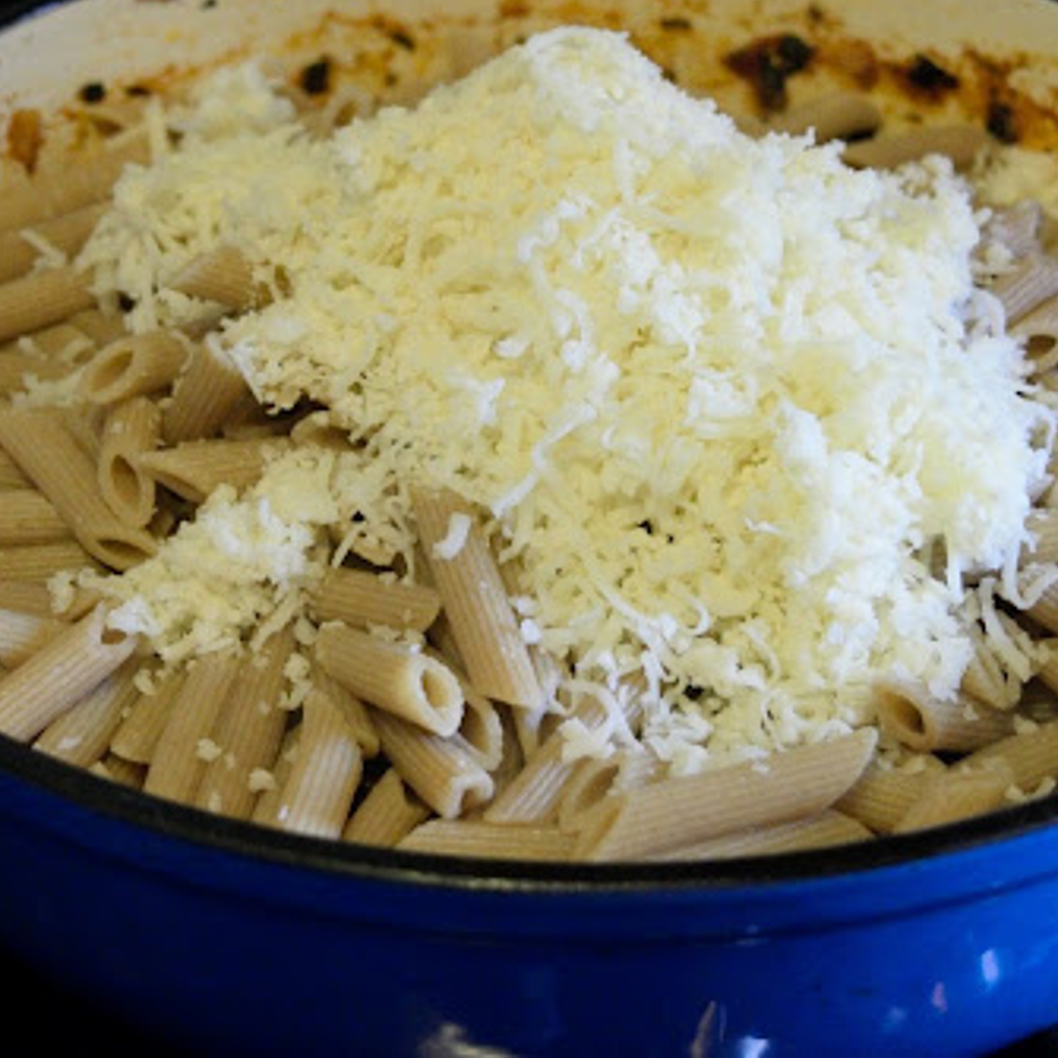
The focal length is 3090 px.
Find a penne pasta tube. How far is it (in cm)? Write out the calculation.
Position in the image: (724, 800)
Edges: (576, 844), (870, 756)
Size in pixels = √((870 - 576)² + (844 - 756)²) = 307 px
Actual size ≈ 4.6 cm
Depth = focal length × actual size / size in pixels = 3090 × 4.6 / 307 = 46.3 cm
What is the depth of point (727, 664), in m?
0.488
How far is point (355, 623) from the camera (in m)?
0.503
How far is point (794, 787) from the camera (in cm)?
46.9
